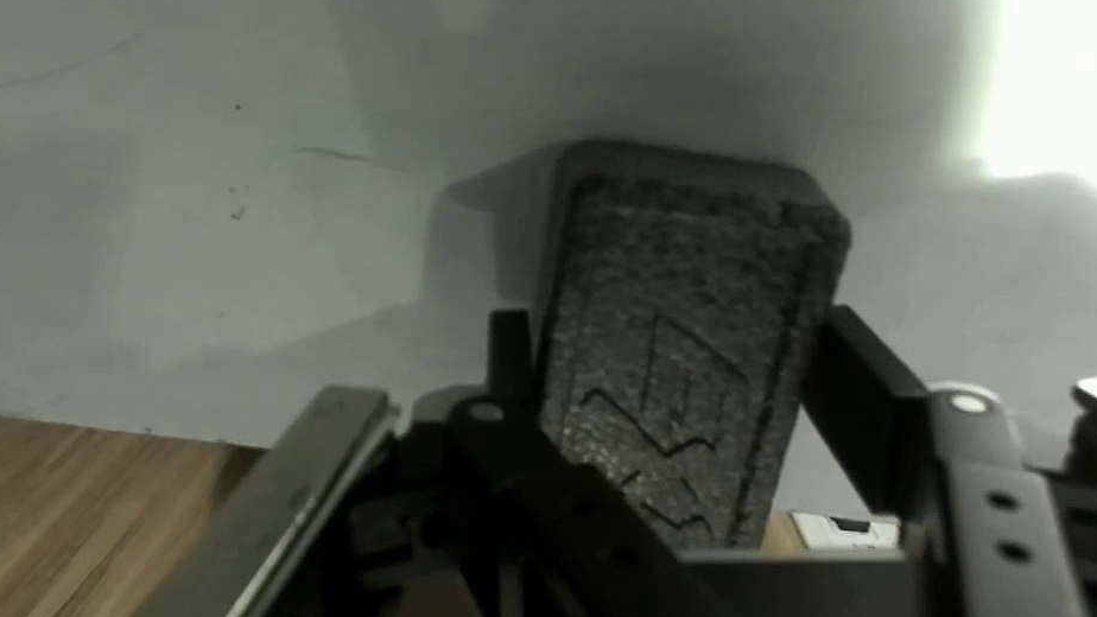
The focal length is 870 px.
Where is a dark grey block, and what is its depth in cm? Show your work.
Pixel: (701, 245)
Edges: (541, 330), (804, 367)
Size in the image = √((804 - 541)² + (367 - 330)²) = 266 px
Physical size ≈ 4.6 cm
Depth = focal length · physical size / size in the image = 870 · 4.6 / 266 = 15.0 cm
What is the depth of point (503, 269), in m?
0.182
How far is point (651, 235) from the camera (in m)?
0.149
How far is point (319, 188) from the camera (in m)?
0.180
